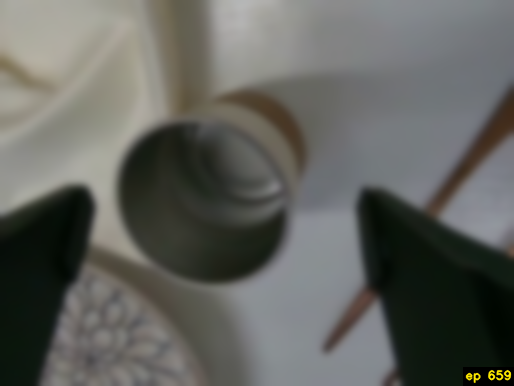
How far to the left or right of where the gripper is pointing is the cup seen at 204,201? 1.5 cm to the left.
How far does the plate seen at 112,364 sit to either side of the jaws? 8.5 cm to the left.
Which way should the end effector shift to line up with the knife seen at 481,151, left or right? Right.
